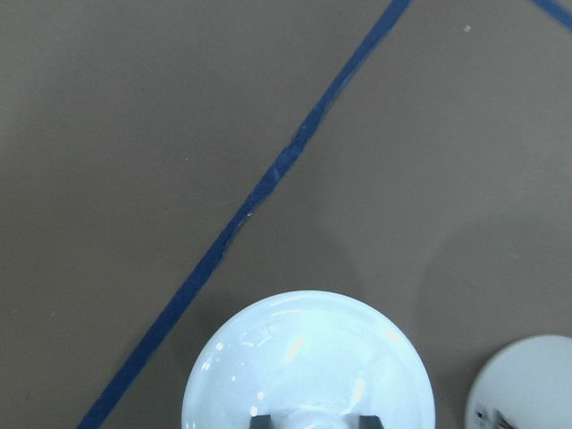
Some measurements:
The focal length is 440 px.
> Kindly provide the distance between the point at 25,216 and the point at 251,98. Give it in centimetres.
13.5
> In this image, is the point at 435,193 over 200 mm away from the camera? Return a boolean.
true
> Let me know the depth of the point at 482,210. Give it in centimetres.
25.5
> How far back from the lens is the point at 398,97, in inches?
10.0
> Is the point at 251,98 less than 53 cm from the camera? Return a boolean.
true
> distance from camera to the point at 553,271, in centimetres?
25.7
